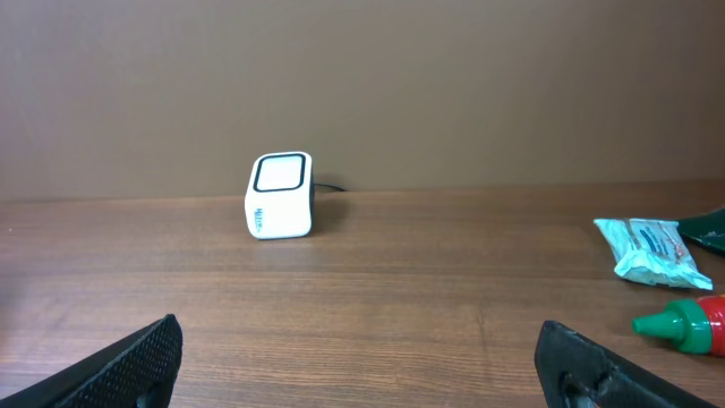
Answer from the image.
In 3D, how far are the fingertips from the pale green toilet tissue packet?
15.6 in

